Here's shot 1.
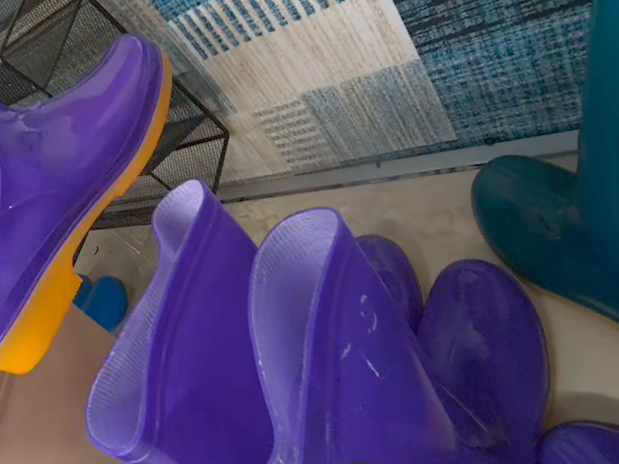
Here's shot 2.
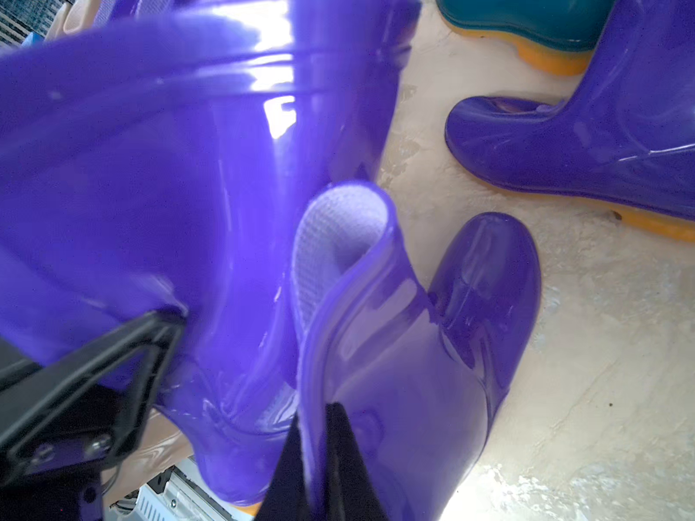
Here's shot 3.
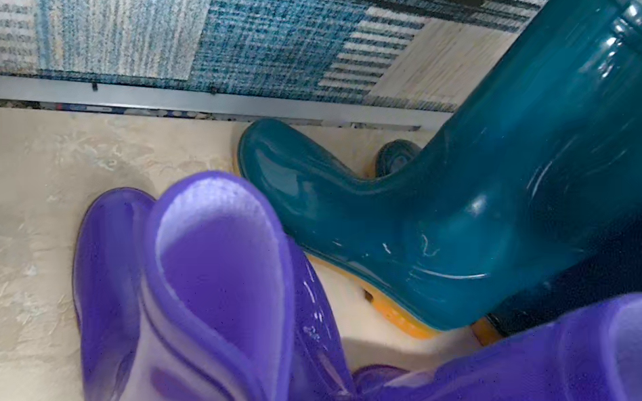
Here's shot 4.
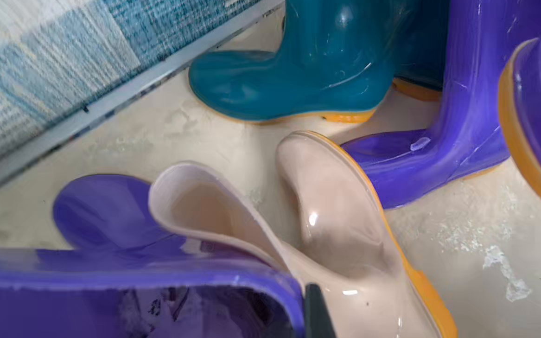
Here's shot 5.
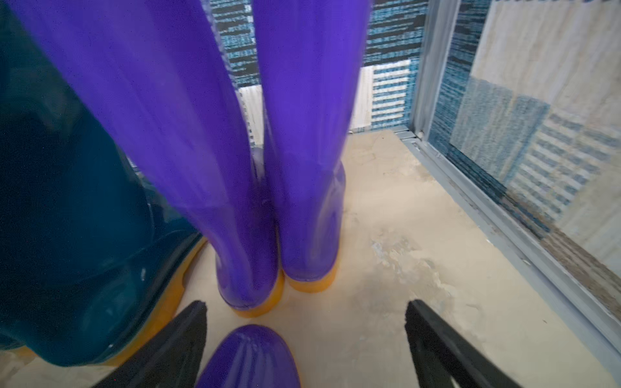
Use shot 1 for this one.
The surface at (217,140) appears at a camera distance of 665 mm.
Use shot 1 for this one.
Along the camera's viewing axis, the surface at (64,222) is 265 mm out.
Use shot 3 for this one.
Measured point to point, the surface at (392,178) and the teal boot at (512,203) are 82 mm apart.
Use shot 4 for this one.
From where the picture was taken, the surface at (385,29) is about 288 mm away.
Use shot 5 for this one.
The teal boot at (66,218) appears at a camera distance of 145 mm.
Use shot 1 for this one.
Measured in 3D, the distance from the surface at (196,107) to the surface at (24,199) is 392 mm.
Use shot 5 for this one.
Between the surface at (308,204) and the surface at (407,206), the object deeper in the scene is the surface at (407,206).
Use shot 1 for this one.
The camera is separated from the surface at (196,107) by 626 mm.
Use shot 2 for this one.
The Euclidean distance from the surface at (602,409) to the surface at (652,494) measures 54 mm.
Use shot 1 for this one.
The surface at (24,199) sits 257 mm from the camera.
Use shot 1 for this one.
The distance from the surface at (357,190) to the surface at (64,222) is 408 mm.
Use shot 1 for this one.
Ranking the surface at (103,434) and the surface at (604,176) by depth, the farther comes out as the surface at (604,176).
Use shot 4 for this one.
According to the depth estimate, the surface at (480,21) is 223 mm from the camera.
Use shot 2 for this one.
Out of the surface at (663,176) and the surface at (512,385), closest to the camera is the surface at (663,176).
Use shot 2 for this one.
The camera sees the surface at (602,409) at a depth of 260 mm.
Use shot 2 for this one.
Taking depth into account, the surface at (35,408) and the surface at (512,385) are 327 mm apart.
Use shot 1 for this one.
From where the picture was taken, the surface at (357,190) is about 626 mm away.
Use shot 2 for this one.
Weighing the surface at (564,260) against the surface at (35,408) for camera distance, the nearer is the surface at (35,408).
